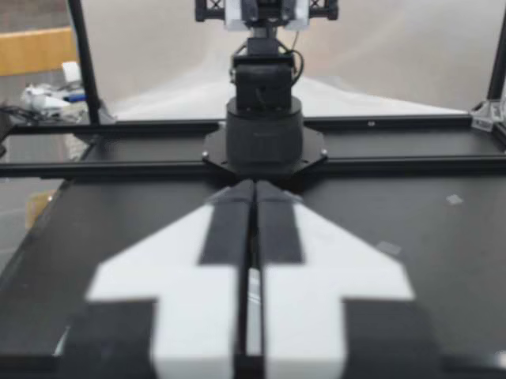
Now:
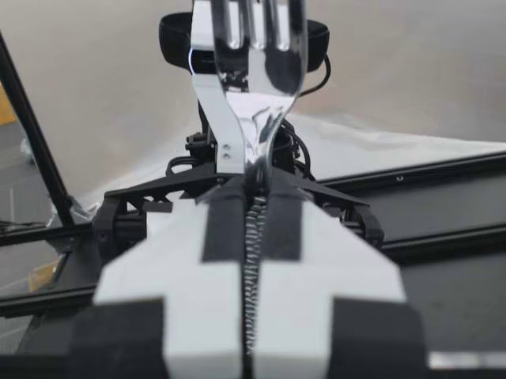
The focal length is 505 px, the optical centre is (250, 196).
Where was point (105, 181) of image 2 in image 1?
[130, 95]
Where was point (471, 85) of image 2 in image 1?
[437, 60]
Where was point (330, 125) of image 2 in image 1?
[320, 83]
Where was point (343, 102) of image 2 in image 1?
[334, 64]
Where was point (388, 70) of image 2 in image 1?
[374, 40]
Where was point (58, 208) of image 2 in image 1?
[89, 107]
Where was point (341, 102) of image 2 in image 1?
[332, 64]
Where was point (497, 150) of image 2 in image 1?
[451, 114]
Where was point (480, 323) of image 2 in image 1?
[413, 209]
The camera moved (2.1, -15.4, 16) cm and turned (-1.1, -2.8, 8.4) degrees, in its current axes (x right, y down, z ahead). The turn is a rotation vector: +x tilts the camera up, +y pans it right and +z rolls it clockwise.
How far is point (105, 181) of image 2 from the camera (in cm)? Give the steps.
Same point in image 1: (130, 95)
Lens distortion: small
Without the rotation = (130, 95) rotated by (1.1, 2.8, -8.4) degrees = (141, 103)
Parallax in y = 103 - 181 = -78 px
Pixels from centre = 103 - 196 = -93 px
Depth = (focal length · move down - pixels from centre · move ahead) / parallax = (505 · (-15.4) - (-93) · 16) / (-78) = (-7777 - (-1488)) / (-78) = -6289 / (-78) = 80.6 cm
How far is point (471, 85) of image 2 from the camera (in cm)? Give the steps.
Same point in image 1: (437, 60)
Lens distortion: small
Without the rotation = (437, 60) rotated by (1.1, 2.8, -8.4) degrees = (443, 19)
Parallax in y = 19 - 85 = -66 px
Pixels from centre = 19 - 196 = -177 px
Depth = (focal length · move down - pixels from centre · move ahead) / parallax = (505 · (-15.4) - (-177) · 16) / (-66) = (-7777 - (-2832)) / (-66) = -4945 / (-66) = 74.9 cm
